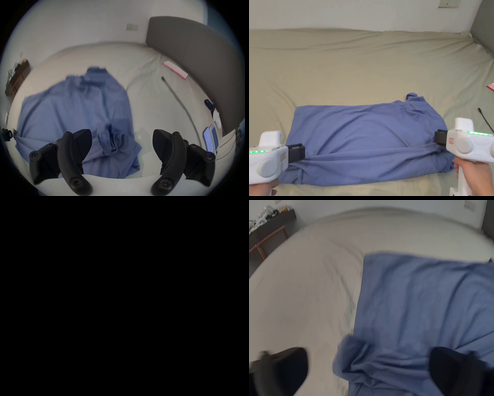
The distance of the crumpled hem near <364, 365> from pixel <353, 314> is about 0.10 metres.
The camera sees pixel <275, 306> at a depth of 0.23 metres.
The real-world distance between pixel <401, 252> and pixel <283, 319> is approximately 0.40 metres.
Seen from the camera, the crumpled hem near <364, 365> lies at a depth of 0.15 metres.
